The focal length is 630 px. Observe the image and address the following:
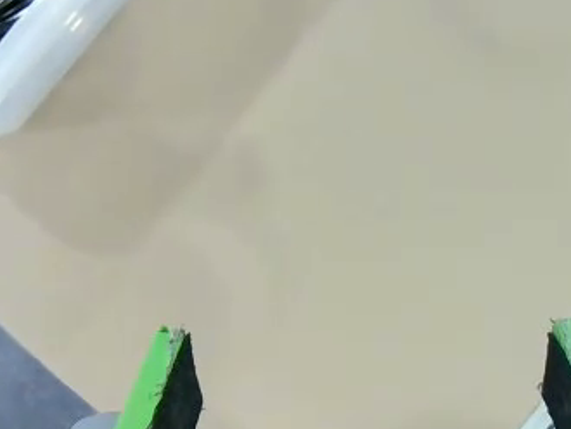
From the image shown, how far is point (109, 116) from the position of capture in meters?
0.394

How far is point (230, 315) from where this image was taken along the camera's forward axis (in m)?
0.394

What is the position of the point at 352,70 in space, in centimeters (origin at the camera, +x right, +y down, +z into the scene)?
(4.1, -9.2, 39.0)

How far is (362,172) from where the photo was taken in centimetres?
39.1

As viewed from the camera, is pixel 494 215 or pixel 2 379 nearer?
pixel 494 215

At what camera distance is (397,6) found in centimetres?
38.9

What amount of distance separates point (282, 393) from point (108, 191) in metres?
0.171

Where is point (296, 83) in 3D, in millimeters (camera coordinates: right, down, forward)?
(6, -82, 391)

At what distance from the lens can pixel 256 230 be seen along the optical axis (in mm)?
393

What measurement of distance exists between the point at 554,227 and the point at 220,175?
22.1cm

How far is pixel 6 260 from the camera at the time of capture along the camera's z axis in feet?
1.302

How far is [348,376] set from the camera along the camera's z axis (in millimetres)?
394

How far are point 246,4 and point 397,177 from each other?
0.487 ft

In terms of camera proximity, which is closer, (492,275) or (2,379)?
(492,275)

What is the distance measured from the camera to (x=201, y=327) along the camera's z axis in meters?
0.395

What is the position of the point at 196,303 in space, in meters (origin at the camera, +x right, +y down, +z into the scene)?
(-0.057, 0.056, 0.395)

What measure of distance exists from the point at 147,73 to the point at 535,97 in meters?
0.256

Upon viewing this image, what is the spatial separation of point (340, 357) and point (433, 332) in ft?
0.204

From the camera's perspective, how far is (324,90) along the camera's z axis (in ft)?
1.282

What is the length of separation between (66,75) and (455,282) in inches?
11.36

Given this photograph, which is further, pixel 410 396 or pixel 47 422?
pixel 47 422
